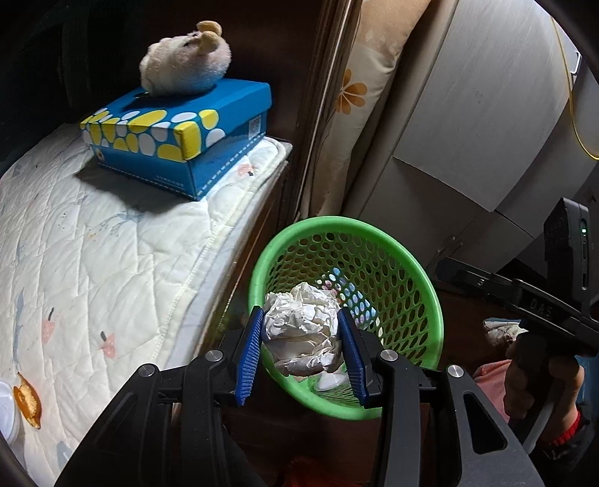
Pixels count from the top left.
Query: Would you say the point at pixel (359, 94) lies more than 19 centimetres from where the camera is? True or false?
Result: True.
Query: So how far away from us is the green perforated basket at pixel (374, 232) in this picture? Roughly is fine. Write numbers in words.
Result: Thirty-four centimetres.
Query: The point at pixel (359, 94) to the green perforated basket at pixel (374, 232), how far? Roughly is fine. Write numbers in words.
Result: Thirty-nine centimetres.
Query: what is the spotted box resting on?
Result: It's resting on a white quilted cover with a faint print.
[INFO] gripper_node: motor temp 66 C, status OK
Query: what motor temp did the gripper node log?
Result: The gripper node logged a motor temp of 66 C.
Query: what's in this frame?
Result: A gripper with blue fingertips holds a crumpled white wad over a green basket, next to a quilted white surface with a plush toy on a blue box, while a hand at the right holds a black device.
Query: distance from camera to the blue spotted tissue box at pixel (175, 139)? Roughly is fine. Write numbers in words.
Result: Fifteen centimetres.
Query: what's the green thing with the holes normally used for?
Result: Holding laundry, trash or other loose items
